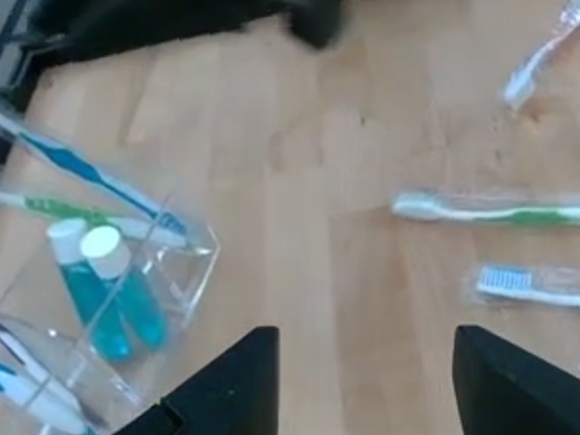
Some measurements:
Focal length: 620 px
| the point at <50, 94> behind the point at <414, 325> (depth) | 27 cm. |
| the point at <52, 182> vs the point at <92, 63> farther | The point at <92, 63>. |
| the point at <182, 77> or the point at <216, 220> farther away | The point at <182, 77>. |
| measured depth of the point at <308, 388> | 36 cm. |
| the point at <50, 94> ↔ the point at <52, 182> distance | 14 cm. |
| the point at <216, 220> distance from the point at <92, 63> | 29 cm. |
